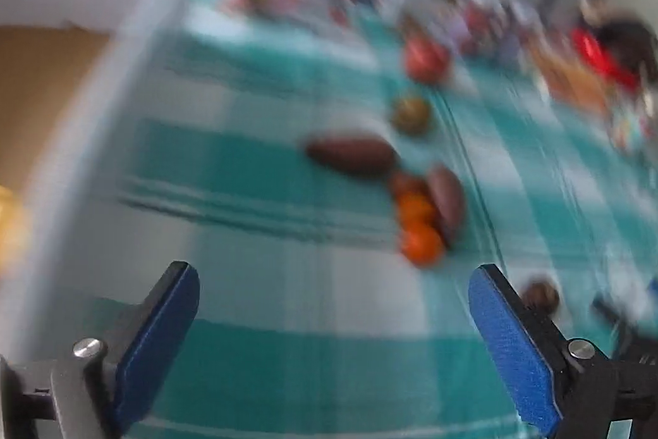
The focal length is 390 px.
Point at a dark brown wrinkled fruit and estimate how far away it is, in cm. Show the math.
Location: (359, 155)
Edges: (308, 156), (397, 156)
Size in the image = 397 - 308 = 89 px
Actual size: about 8.0 cm
Depth = focal length * actual size / size in the image = 390 * 8.0 / 89 = 35.1 cm
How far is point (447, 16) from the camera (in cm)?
57.3
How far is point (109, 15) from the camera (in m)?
0.38
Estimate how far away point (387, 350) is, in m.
0.24
